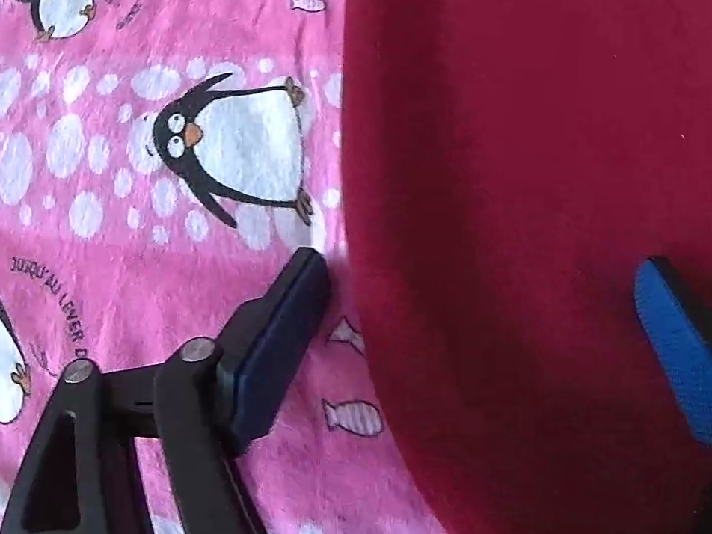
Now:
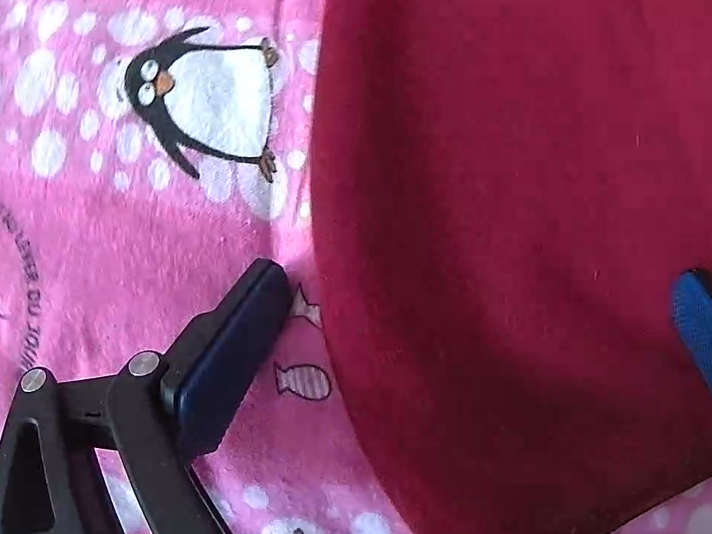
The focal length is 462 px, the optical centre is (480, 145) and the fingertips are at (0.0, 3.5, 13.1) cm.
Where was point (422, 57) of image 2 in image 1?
[445, 74]
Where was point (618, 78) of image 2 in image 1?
[650, 69]
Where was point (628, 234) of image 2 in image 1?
[671, 230]
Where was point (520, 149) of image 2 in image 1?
[553, 156]
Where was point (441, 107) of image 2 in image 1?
[470, 122]
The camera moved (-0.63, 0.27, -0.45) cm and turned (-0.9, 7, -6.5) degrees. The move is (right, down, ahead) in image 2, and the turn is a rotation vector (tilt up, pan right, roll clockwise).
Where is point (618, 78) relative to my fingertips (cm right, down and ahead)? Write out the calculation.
Match in image 1: (650, 69)
Lens distortion: too large to triangulate
Estimated depth ≈ 16.8 cm
Right of the camera ≈ 5.2 cm
Down from the camera ≈ -2.5 cm
From the fingertips = (right, down, depth) − fingertips = (5.2, -2.5, 16.8) − (0.0, 3.5, 13.1) = (5.2, -6.0, 3.7) cm
Between the fingers? no
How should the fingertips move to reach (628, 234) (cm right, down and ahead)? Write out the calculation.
Match in image 1: (671, 230)
Lens distortion: too large to triangulate
Estimated depth ≈ 13.8 cm
Right of the camera ≈ 4.7 cm
Down from the camera ≈ 2.8 cm
From the fingertips = (right, down, depth) − fingertips = (4.7, 2.8, 13.8) − (0.0, 3.5, 13.1) = (4.7, -0.7, 0.7) cm
Between the fingers? maybe
